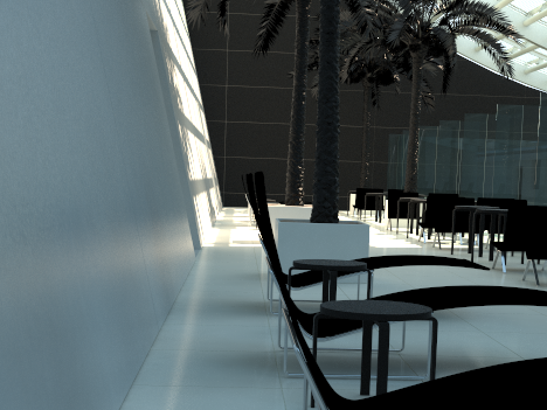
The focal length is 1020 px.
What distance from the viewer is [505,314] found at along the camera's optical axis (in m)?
8.84

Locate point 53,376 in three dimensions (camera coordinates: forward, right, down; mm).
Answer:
(3556, -774, 604)

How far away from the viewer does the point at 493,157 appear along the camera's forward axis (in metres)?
21.8

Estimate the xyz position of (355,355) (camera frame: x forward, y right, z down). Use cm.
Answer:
(654, 53, 98)

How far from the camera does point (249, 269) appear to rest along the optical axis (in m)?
12.4

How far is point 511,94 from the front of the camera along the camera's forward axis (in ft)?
120

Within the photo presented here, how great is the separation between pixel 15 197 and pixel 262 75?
1295 inches

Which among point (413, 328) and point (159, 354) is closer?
point (159, 354)

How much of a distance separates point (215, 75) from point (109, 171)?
30120 millimetres

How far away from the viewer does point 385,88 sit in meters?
36.3

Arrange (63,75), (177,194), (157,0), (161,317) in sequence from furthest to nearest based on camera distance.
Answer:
(157,0) → (177,194) → (161,317) → (63,75)

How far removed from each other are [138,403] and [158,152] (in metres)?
5.89

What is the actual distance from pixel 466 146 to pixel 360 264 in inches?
612

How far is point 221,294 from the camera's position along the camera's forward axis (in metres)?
9.67

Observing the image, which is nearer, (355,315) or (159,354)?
(355,315)

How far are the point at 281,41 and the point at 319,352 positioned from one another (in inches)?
1191

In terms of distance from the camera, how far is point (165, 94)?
1538 cm

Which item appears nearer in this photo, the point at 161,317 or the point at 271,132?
the point at 161,317

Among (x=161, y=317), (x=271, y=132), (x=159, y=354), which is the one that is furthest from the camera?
(x=271, y=132)

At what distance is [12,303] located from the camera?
10.5ft

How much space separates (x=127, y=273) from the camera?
6.19m

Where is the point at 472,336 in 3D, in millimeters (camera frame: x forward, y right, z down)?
(7495, 1483, 982)

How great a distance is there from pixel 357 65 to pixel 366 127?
2004mm
